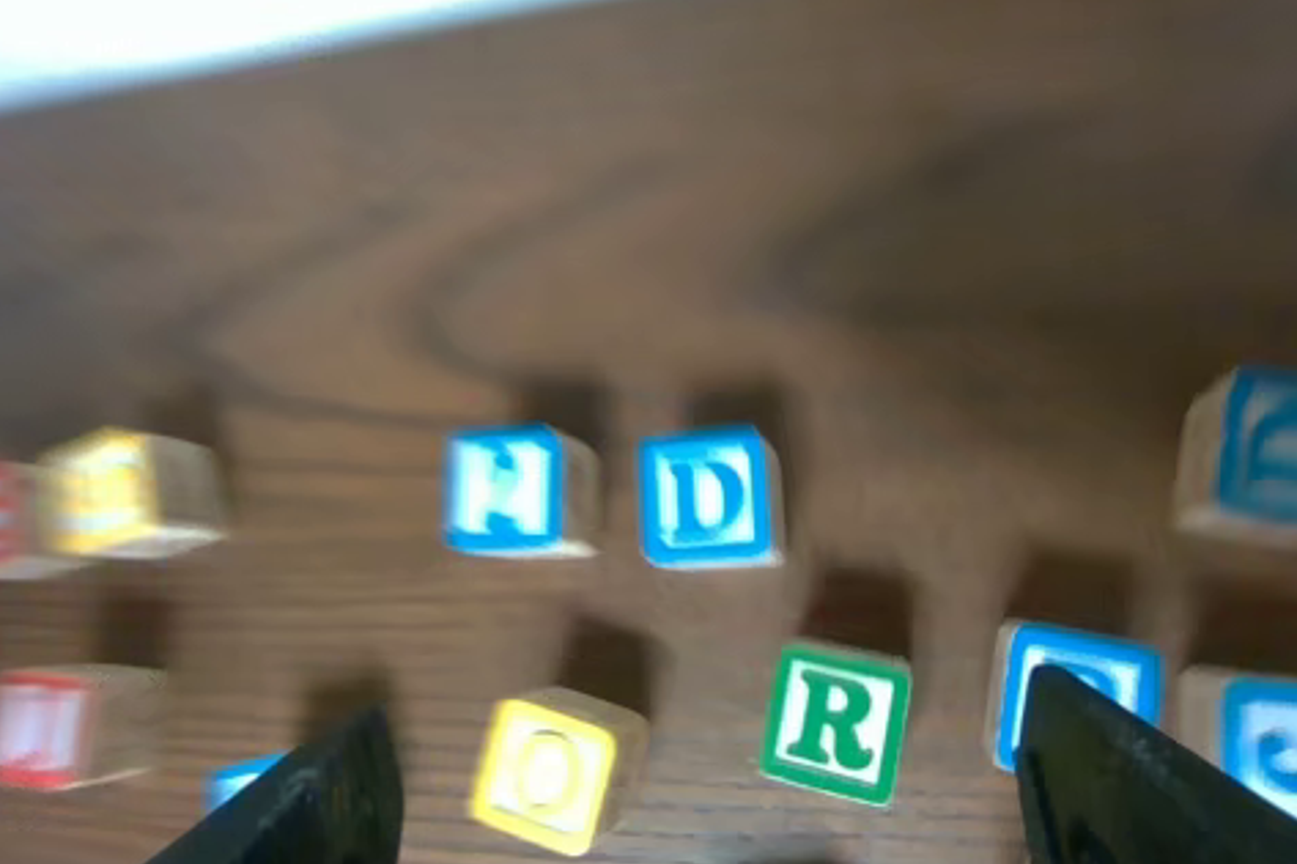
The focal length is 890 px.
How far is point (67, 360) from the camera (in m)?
0.310
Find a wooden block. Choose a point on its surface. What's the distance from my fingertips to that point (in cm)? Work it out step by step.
Where the fingertips would meet: at (683, 769), depth ≈ 9.5 cm
Wooden block: at (75, 717), depth ≈ 24.7 cm
Ahead = object depth − fingertip depth = 24.7 − 9.5 = 15.2 cm
Right of the fingertips ≈ -17.1 cm
Down from the fingertips ≈ 4.2 cm
Straight-line distance = √(ahead² + right² + down²) = √(15.2² + (-17.1)² + 4.2²) = 23.3 cm
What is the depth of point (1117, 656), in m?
0.186
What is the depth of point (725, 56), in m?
0.268
